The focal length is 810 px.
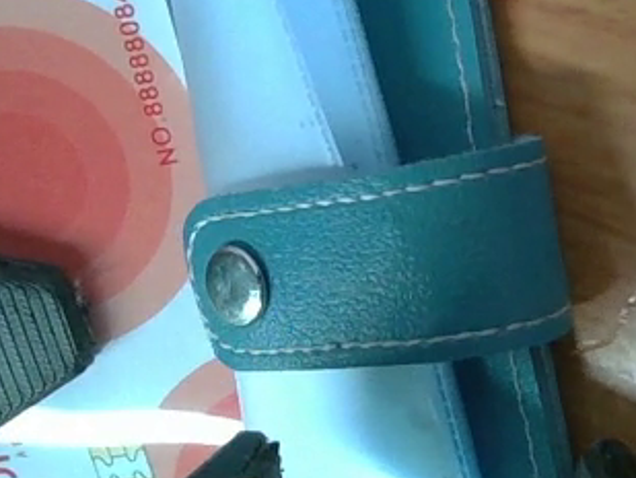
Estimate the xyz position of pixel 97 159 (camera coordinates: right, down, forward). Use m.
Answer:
(-0.031, -0.011, 0.120)

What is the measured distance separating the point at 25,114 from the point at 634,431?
0.300ft

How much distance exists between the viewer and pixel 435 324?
8.3 cm

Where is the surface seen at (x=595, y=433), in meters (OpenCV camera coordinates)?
(0.033, 0.023, 0.093)

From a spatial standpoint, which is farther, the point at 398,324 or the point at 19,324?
the point at 19,324

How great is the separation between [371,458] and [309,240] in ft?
0.10

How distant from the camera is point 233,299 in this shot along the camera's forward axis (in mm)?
95

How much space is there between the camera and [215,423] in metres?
0.12

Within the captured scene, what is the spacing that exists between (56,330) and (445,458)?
5.8cm

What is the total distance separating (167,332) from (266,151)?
0.04 metres

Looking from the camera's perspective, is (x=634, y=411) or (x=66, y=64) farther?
(x=66, y=64)

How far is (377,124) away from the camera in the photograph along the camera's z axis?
0.09m

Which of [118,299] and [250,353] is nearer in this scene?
[250,353]

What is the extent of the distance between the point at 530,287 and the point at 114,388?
0.07m

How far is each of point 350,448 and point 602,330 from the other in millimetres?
34

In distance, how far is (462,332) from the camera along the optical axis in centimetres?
8.2

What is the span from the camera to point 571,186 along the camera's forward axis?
0.09m

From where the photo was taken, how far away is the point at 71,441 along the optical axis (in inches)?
5.16

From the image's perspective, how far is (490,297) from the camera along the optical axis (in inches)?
3.17

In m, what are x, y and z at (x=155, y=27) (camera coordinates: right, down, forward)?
(-0.022, -0.029, 0.113)

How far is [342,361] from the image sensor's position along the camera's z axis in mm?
90
